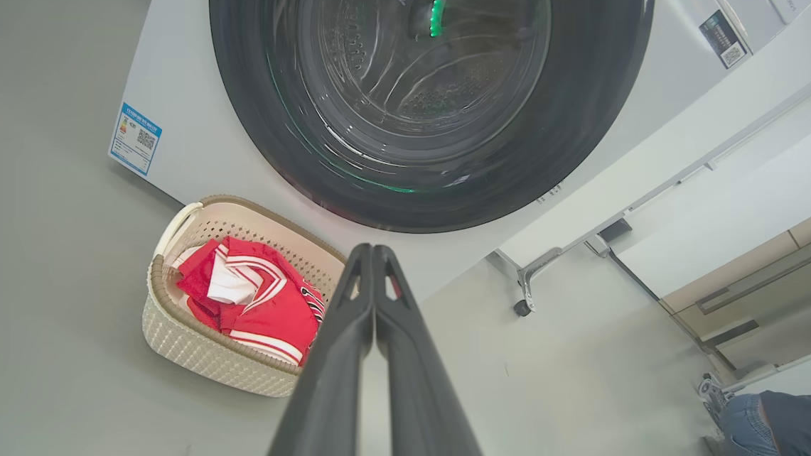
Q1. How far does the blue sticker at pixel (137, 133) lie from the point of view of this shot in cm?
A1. 54 cm, roughly.

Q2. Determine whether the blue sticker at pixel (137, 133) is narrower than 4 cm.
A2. Nope

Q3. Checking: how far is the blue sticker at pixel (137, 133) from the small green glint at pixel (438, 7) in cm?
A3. Around 48 cm.

